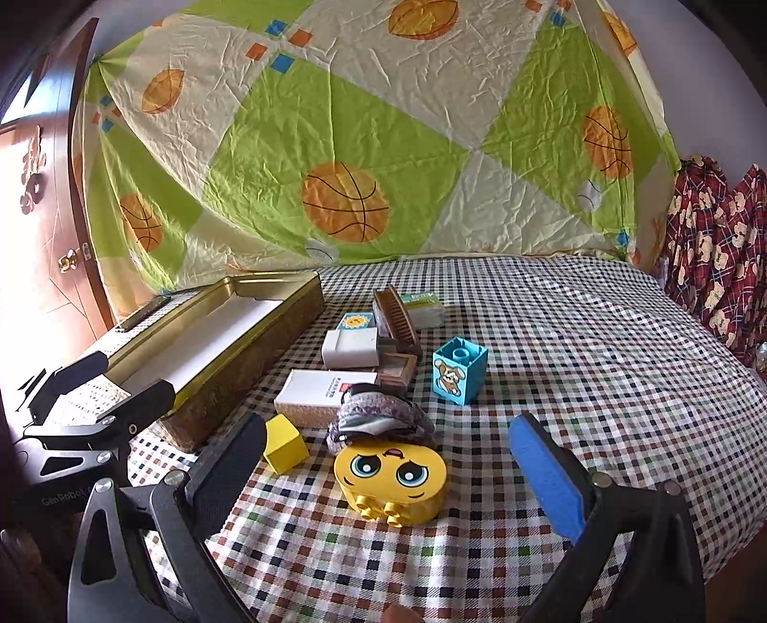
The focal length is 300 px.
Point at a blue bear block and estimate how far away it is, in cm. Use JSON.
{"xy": [458, 369], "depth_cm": 20.5}
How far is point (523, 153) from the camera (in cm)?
41.8
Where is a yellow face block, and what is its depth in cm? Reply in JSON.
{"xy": [391, 477], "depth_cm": 14.1}
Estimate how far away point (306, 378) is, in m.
0.231
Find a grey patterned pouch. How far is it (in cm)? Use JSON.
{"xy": [379, 417], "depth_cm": 16.0}
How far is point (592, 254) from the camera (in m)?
0.487
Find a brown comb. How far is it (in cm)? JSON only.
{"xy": [396, 319], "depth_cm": 29.8}
